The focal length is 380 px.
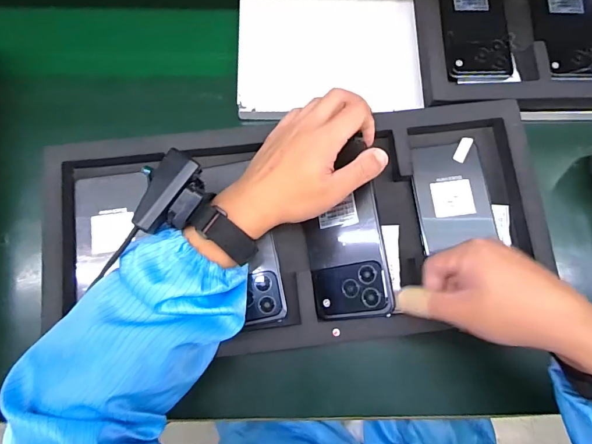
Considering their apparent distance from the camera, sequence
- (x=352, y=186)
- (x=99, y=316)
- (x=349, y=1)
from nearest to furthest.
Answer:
(x=99, y=316) → (x=352, y=186) → (x=349, y=1)

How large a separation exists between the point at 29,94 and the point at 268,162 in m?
0.380

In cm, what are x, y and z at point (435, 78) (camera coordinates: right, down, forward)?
(15.1, -15.5, 41.4)

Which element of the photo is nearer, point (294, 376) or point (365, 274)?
point (365, 274)

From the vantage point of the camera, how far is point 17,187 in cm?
46.1

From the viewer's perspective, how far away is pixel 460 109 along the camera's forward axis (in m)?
0.404

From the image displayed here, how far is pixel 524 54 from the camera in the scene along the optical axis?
0.440 metres

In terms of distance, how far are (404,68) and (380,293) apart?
0.928ft

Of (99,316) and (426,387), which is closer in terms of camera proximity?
(99,316)

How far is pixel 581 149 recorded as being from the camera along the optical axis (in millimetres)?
461

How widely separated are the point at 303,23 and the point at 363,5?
79 millimetres

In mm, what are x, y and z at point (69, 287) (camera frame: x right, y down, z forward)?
(-214, 62, 359)

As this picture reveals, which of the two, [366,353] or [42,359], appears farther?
[366,353]

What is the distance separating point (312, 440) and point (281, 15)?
0.546m

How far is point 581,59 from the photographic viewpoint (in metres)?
0.439

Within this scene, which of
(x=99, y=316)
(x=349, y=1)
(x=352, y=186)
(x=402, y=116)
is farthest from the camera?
(x=349, y=1)

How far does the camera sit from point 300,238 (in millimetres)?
379

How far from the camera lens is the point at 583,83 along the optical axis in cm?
42.6

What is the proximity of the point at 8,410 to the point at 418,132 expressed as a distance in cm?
41.7

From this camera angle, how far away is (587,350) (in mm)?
268

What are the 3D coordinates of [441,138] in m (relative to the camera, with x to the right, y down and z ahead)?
(0.152, -0.088, 0.399)

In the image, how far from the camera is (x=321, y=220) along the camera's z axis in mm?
369

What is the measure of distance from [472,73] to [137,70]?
430 millimetres
